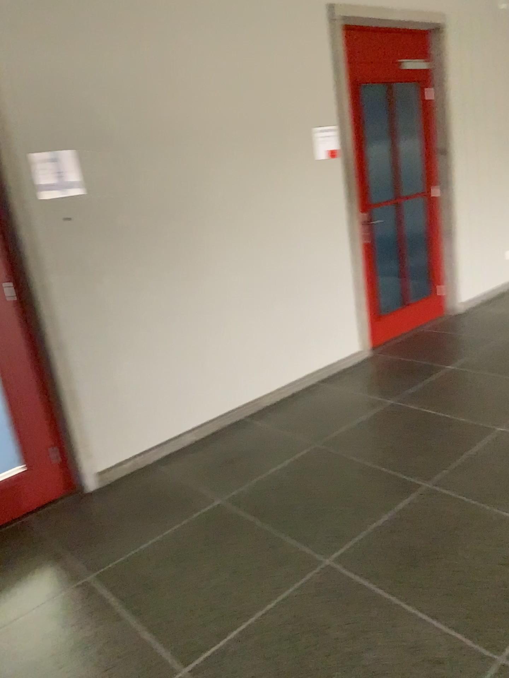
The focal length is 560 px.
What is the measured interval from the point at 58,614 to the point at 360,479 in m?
1.41

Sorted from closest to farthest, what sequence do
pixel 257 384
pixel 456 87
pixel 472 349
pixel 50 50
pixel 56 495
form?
pixel 50 50
pixel 56 495
pixel 257 384
pixel 472 349
pixel 456 87

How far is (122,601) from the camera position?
2.11 m

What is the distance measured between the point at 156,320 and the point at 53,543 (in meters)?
1.25

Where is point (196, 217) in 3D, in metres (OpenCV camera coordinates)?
(-0.33, -0.66, 3.27)

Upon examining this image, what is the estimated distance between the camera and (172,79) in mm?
3062

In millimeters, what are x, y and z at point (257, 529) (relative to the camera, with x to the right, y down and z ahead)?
(17, 852, 2422)

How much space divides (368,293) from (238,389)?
1.35 metres

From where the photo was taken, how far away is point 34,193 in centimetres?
265

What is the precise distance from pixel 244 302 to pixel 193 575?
1.80 meters

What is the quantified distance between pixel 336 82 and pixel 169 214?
5.38 ft

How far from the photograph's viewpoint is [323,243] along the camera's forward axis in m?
4.03

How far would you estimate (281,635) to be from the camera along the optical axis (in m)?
1.85

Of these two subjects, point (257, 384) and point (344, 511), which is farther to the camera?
point (257, 384)

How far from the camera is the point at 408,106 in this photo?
15.5 feet

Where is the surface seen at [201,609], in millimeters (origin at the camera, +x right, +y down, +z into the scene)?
(-186, 996, 2021)

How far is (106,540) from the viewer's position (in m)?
2.50

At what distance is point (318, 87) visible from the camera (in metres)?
3.78

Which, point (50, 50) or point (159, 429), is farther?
point (159, 429)

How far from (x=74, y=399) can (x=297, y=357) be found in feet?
5.33

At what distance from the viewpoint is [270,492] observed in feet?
8.82

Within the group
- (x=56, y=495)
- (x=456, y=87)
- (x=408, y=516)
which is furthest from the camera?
(x=456, y=87)

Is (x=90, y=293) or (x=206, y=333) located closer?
(x=90, y=293)
